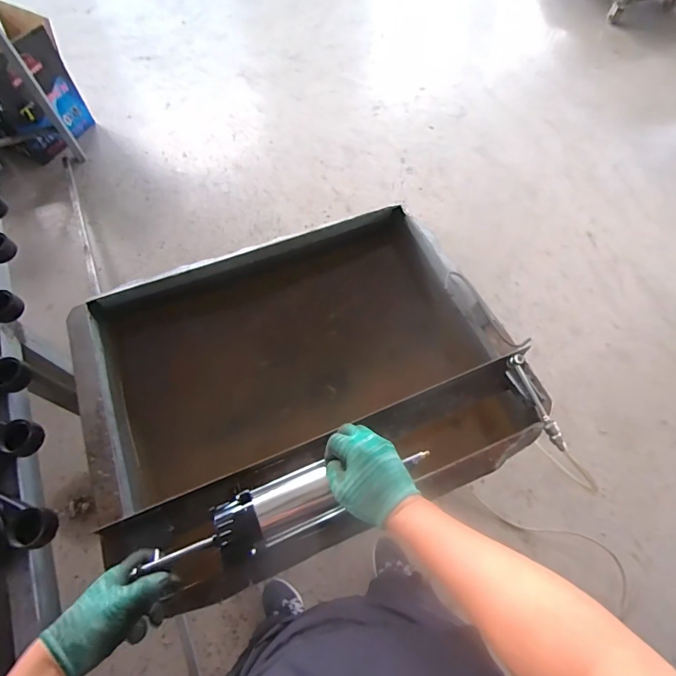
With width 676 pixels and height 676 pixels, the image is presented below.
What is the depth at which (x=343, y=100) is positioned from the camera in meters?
2.346

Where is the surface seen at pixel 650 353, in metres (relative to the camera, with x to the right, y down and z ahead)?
(1.259, 0.061, 1.664)

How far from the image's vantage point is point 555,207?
6.501 feet

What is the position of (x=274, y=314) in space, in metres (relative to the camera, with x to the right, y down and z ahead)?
(-0.146, -0.054, 0.951)

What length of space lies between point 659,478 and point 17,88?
119.07 inches

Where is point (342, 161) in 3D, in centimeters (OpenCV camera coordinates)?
(2.3, -90.1, 210.8)

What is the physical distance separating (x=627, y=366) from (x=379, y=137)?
1.619 metres

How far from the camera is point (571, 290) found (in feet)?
5.986

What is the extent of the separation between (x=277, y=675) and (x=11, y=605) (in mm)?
495

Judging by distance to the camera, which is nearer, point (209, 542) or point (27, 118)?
point (209, 542)

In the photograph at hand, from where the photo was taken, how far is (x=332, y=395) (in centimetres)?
94.7

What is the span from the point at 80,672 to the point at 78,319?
1.875 feet

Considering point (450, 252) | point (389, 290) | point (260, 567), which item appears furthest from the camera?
point (450, 252)

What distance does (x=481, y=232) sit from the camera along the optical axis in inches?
70.57

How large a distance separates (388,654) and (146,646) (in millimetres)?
1234

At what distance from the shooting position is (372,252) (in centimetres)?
106.2

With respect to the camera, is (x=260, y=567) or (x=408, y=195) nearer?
(x=260, y=567)

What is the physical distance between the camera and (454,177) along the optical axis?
7.074 feet

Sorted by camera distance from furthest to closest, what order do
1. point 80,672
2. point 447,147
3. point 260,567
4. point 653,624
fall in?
point 447,147 > point 653,624 > point 260,567 > point 80,672

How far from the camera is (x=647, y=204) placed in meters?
2.017

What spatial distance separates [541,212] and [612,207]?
13.30 inches

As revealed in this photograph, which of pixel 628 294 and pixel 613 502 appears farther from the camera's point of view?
pixel 628 294

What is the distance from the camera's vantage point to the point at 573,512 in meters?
1.436
